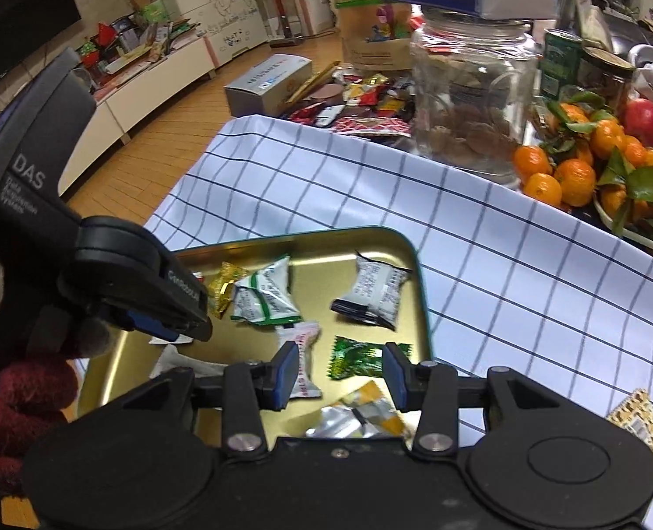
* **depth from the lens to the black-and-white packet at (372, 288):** 9.7 inches.
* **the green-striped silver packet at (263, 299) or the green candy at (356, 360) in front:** The green candy.
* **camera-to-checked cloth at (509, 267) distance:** 9.8 inches.
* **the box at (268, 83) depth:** 16.2 inches.
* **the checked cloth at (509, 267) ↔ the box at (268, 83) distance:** 15.4 inches.
